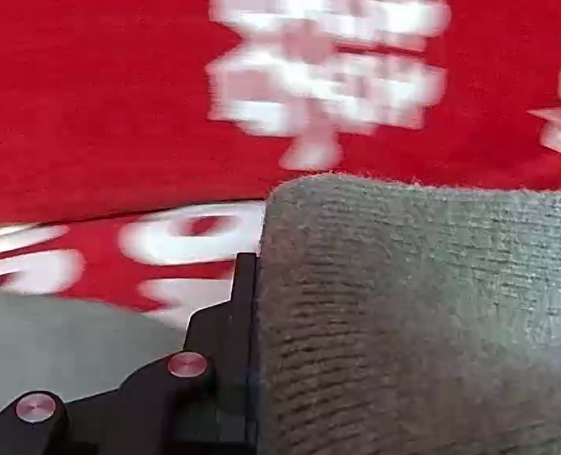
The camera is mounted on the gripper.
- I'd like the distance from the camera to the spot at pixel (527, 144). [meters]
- It's 0.439 meters away.
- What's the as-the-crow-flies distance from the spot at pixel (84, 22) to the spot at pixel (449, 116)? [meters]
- Estimated: 0.308 meters.
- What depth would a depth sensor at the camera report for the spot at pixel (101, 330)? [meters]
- The camera is 0.323 meters from the spot at pixel (101, 330).
